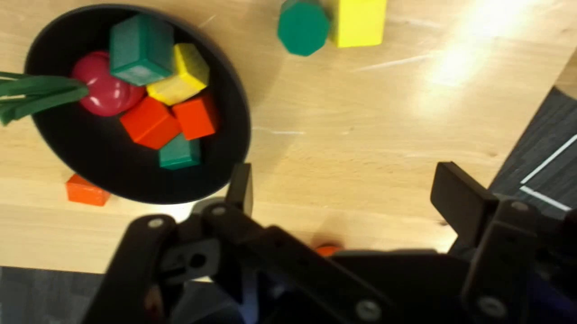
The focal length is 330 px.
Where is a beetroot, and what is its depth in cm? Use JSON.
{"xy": [101, 88], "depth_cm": 25.3}
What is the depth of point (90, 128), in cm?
29.9
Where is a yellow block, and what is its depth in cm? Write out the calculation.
Location: (180, 77)
Edge pixels: (165, 103), (199, 53)
Apparent size = √((199 − 165)² + (103 − 53)²) = 60 px
Physical size ≈ 5.2 cm
Distance = focal length × physical size ÷ apparent size = 330 × 5.2 ÷ 60 = 28.6 cm
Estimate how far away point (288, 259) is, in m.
0.083
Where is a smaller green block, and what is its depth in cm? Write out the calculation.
Location: (179, 153)
Edge pixels: (158, 155), (198, 147)
Apparent size = √((198 − 158)² + (155 − 147)²) = 41 px
Physical size ≈ 3.7 cm
Distance = focal length × physical size ÷ apparent size = 330 × 3.7 ÷ 41 = 29.8 cm
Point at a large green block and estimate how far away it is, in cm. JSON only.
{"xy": [142, 51], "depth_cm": 23.6}
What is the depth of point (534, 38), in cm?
28.2
